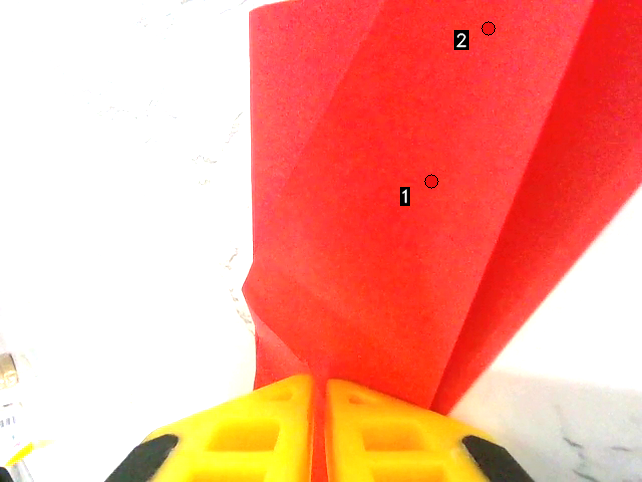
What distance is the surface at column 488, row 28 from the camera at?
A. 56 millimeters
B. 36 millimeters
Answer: A
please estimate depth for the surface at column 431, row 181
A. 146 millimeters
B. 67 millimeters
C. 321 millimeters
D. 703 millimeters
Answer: B
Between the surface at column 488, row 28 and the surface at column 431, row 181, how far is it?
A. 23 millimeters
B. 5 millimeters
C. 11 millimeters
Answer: A
